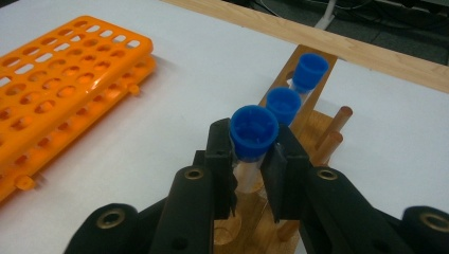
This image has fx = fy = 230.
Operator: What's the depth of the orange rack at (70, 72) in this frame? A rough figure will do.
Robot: The camera is 0.24 metres from the orange rack at (70, 72).
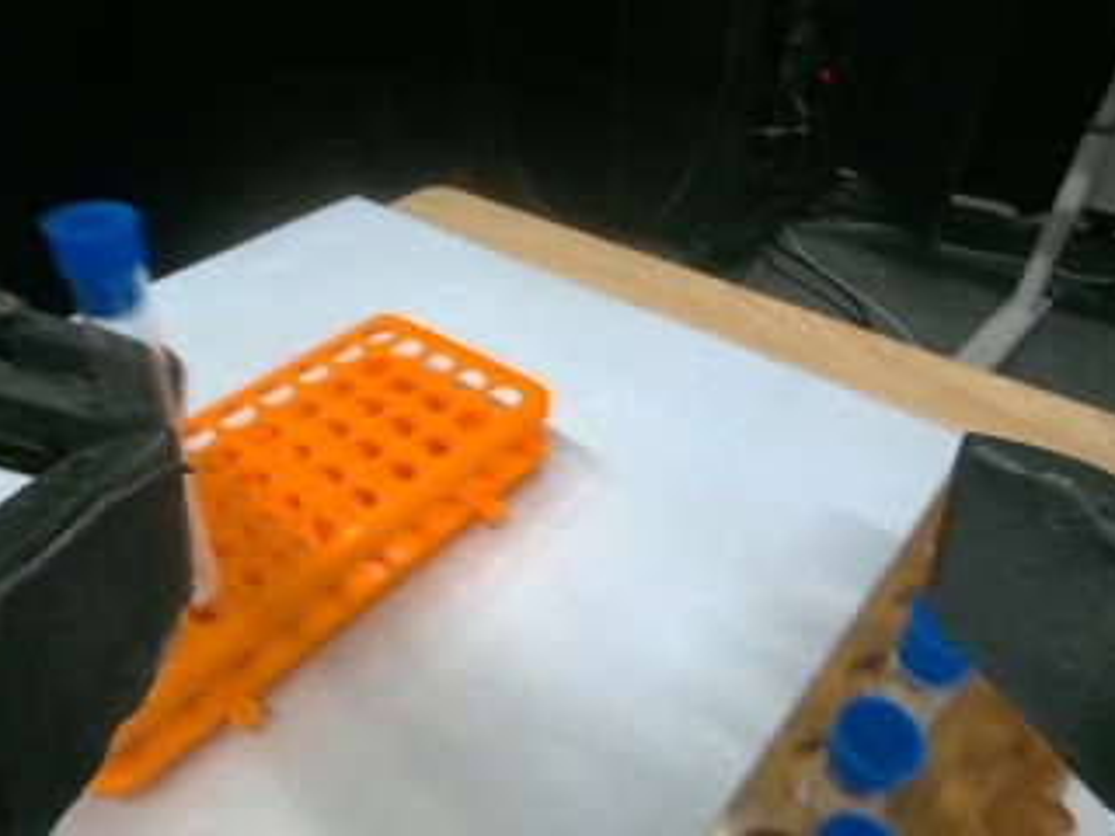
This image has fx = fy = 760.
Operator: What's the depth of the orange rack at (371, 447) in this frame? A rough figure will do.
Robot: The camera is 0.34 metres from the orange rack at (371, 447).
